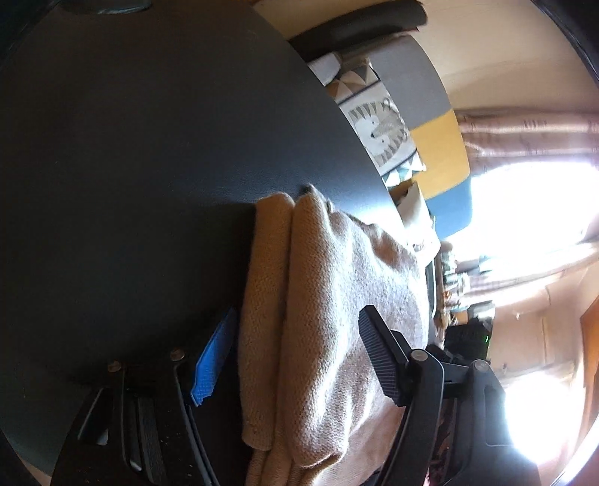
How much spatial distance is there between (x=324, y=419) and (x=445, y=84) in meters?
1.323

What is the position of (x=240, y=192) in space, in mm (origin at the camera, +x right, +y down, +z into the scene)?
(-34, -36, 139)

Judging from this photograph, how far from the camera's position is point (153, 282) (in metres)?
0.087

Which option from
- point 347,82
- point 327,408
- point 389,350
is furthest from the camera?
point 347,82

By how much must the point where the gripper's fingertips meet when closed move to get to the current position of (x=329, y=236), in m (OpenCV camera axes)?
(0.021, -0.042, 0.004)

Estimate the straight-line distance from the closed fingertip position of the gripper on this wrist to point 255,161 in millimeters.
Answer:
105

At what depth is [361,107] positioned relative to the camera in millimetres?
646

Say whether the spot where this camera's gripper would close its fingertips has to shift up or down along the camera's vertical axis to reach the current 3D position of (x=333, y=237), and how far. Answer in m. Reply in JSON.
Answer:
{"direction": "up", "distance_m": 0.042}

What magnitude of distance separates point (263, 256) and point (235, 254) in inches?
0.66

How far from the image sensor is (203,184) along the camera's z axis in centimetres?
11.8

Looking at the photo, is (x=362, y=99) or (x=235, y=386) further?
(x=362, y=99)

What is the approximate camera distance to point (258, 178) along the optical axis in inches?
6.06

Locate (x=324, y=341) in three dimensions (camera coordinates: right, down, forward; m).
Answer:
(0.015, 0.045, 0.105)

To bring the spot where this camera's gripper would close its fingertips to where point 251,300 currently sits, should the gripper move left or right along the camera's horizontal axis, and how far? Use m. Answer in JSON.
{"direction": "left", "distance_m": 0.022}

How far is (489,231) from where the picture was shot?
129.8 centimetres

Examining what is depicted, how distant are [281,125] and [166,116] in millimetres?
115

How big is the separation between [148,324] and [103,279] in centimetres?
2.7

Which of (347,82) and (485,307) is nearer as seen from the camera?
(347,82)

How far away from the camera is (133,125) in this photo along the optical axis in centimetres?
8.6

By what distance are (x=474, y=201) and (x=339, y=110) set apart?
1.327 m

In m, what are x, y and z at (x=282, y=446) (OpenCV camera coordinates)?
(-0.006, 0.099, 0.084)

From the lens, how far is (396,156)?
2.502 feet

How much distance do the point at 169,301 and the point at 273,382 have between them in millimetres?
63

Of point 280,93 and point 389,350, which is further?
point 280,93

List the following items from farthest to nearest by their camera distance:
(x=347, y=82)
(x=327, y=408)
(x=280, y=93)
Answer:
(x=347, y=82), (x=280, y=93), (x=327, y=408)

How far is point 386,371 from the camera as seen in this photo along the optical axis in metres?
0.079

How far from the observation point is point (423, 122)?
2.425 feet
